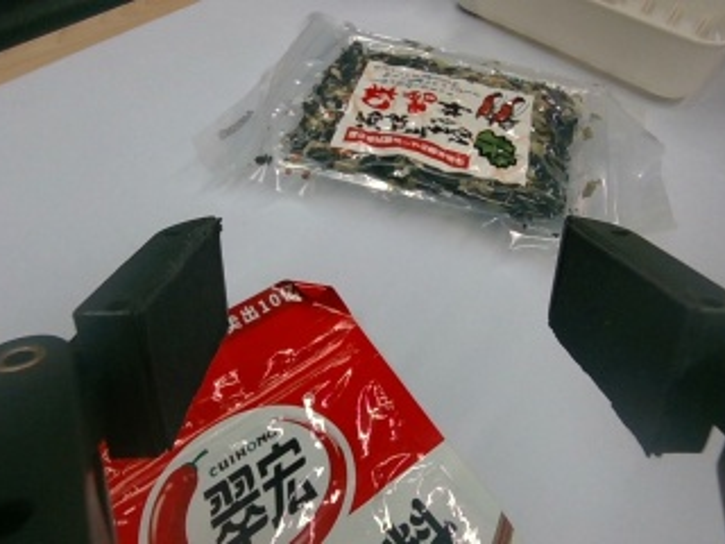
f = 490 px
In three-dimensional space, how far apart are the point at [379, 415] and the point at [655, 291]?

15.5 centimeters

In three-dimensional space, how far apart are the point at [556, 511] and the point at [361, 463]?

8.1 centimeters

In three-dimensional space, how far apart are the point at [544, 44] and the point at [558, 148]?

14.1 centimeters

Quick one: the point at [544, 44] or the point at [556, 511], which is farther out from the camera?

the point at [544, 44]

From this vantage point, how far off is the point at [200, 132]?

32.2 centimeters

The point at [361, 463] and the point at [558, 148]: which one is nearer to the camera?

the point at [361, 463]

